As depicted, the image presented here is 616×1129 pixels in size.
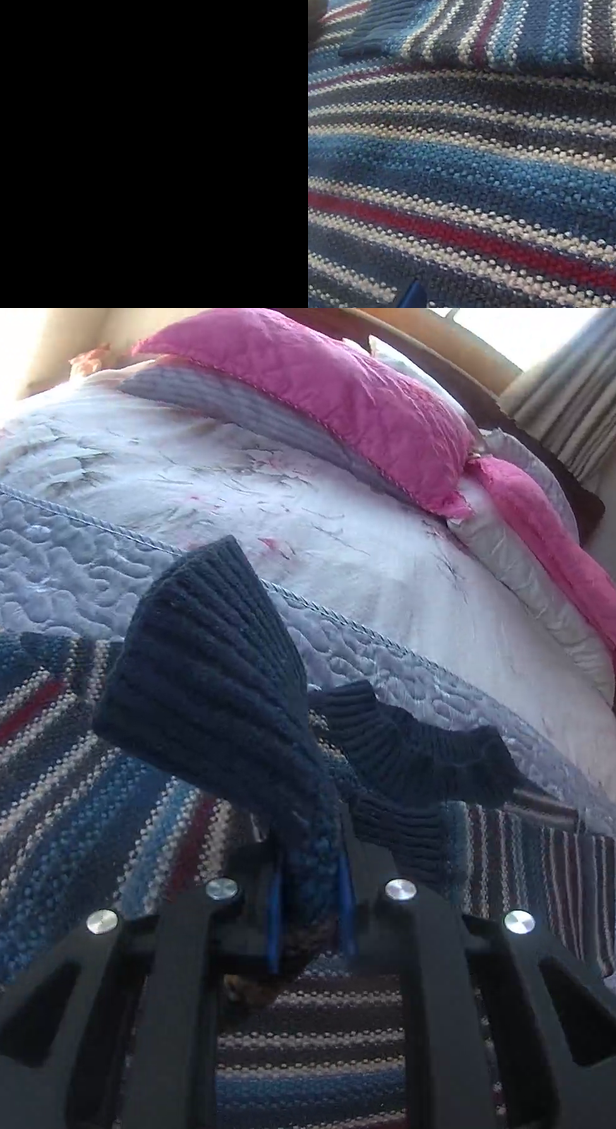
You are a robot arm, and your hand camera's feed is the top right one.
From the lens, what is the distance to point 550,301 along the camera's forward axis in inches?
5.13

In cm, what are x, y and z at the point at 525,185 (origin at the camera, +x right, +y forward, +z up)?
(2.9, 16.1, -1.4)

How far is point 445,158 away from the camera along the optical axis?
18.7 centimetres

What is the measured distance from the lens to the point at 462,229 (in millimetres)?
163

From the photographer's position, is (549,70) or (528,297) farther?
(549,70)

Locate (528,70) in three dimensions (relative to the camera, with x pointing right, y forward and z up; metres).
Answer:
(0.034, 0.186, 0.045)

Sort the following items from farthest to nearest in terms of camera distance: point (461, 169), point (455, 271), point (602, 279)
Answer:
point (461, 169)
point (455, 271)
point (602, 279)

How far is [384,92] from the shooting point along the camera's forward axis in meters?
0.236

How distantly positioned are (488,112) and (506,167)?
0.036 m

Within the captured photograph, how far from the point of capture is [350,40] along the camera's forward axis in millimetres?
301

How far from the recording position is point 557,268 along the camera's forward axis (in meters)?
0.136

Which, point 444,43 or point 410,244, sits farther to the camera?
point 444,43

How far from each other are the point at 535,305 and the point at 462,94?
0.121 m

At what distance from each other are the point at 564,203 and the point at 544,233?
0.016 meters

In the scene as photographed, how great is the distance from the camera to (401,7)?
0.279 meters

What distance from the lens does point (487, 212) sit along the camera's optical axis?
162 mm

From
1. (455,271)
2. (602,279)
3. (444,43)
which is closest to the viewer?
(602,279)

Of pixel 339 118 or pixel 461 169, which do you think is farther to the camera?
pixel 339 118

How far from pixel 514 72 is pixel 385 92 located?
0.092 meters

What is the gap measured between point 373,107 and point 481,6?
98mm

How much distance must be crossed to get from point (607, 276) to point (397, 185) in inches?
4.62

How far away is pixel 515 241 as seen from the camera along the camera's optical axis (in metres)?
0.149

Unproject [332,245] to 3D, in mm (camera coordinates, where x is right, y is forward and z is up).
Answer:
(-77, 194, -50)
